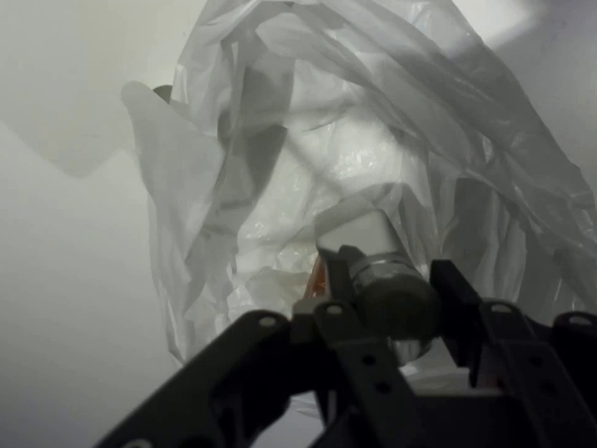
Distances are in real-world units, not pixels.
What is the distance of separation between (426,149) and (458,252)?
72 mm

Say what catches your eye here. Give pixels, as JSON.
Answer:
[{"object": "grey-clear bottle", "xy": [365, 233]}]

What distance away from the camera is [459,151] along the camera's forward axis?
284 mm

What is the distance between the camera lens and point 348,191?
1.014ft

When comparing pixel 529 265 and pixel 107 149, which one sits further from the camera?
pixel 107 149

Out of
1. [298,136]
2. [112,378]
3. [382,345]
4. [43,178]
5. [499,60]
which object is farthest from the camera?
[112,378]

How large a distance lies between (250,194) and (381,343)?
230 mm

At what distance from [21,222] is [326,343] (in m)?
0.379

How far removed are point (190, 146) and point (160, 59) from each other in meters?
0.063

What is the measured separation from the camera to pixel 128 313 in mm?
428

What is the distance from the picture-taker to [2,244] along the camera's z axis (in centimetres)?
41.4

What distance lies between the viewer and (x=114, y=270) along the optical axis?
40.4 cm

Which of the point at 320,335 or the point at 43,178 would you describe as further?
the point at 43,178

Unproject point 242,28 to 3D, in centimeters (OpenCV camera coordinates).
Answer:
(-3.3, -11.6, 27.2)

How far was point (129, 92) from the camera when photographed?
1.048 feet

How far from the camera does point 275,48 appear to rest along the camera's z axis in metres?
0.280

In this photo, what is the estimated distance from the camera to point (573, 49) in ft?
0.837

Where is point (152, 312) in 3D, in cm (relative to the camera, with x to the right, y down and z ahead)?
(-13.4, 8.1, 42.1)
